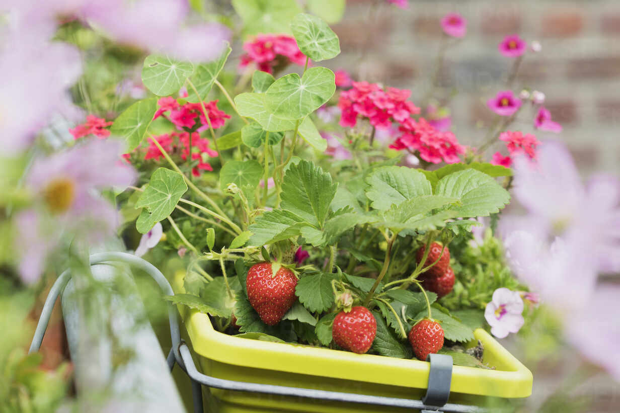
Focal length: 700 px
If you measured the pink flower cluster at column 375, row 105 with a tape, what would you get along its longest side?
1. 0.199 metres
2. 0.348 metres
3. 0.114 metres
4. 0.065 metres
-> 4
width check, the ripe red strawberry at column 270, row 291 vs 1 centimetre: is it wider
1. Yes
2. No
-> 1
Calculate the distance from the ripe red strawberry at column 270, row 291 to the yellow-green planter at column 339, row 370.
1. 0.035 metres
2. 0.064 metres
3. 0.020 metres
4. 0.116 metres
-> 2
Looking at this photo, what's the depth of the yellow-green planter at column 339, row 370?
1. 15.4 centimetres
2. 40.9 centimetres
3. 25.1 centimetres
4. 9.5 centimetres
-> 2
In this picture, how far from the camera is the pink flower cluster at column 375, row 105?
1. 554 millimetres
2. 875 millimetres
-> 1
